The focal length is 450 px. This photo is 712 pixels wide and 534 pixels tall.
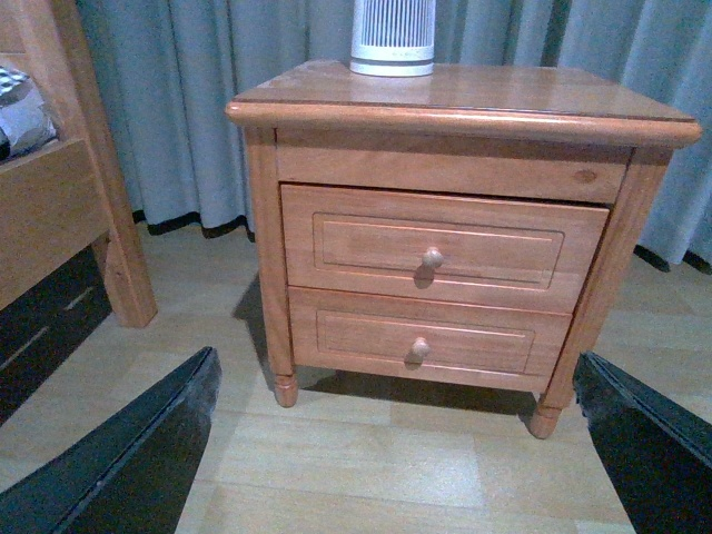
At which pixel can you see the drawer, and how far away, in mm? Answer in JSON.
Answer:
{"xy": [368, 245], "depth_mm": 504}

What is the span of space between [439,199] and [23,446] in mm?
707

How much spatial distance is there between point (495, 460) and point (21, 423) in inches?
29.27

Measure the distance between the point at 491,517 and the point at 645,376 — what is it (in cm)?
43.8

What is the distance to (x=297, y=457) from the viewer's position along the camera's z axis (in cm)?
65.6

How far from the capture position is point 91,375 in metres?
0.795

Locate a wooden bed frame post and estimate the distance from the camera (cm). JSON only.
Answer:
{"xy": [116, 211], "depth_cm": 75.9}

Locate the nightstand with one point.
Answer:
[502, 96]

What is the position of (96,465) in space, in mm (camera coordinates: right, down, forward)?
(-38, 28, 65)

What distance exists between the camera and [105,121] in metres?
0.700

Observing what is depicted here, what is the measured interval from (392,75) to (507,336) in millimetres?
387

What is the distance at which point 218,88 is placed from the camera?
1.048 metres

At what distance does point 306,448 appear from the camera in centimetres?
66.9

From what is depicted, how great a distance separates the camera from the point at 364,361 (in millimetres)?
595

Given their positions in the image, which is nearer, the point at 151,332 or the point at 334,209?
the point at 334,209

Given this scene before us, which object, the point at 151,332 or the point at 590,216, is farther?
the point at 151,332

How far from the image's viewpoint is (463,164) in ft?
1.419

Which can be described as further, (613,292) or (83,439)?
(613,292)

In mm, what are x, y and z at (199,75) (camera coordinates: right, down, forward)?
(-355, -452, 1004)

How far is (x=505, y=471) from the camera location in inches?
25.27
